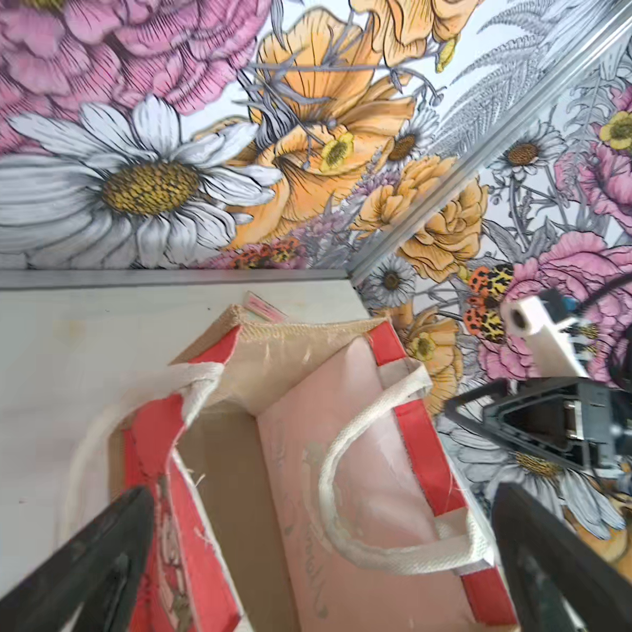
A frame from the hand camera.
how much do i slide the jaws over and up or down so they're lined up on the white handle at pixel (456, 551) right by 91 mm, then down by 170 mm
